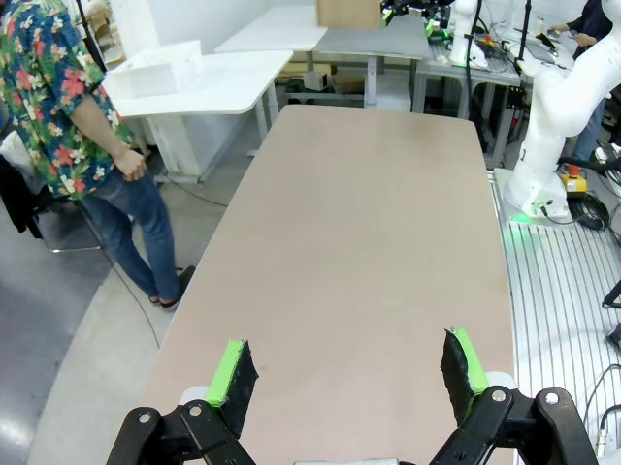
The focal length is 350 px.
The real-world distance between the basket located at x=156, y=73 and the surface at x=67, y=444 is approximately 174 centimetres.
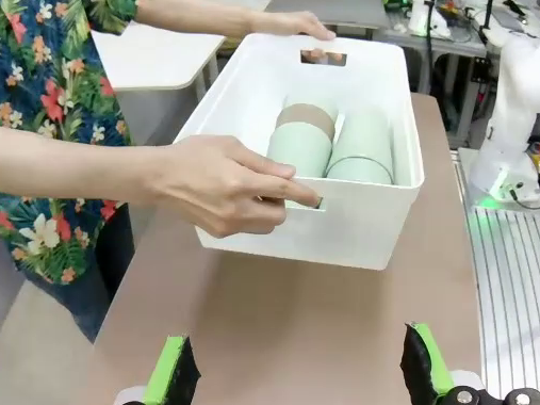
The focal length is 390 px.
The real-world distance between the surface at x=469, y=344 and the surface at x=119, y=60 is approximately 143 centimetres.
